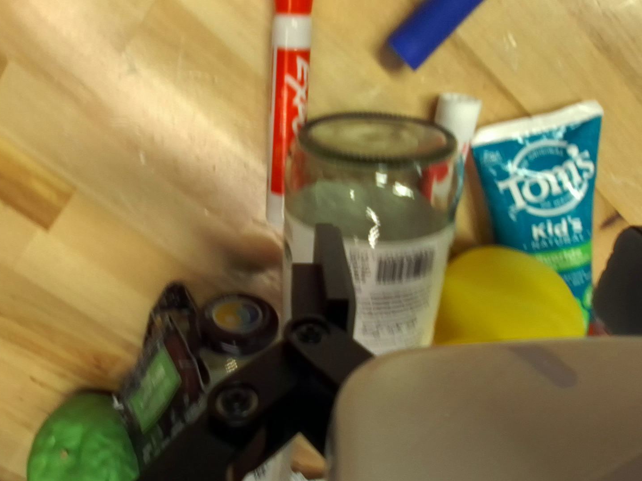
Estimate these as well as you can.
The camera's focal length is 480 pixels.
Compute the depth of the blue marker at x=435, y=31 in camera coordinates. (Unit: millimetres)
196
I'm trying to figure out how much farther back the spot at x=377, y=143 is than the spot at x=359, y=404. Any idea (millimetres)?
112
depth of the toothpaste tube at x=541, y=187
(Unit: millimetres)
228
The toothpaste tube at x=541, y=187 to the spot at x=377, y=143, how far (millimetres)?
92
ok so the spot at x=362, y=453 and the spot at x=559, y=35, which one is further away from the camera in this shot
spot at x=559, y=35
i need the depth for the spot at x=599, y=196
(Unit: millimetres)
254
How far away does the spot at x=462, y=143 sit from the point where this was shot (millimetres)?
223
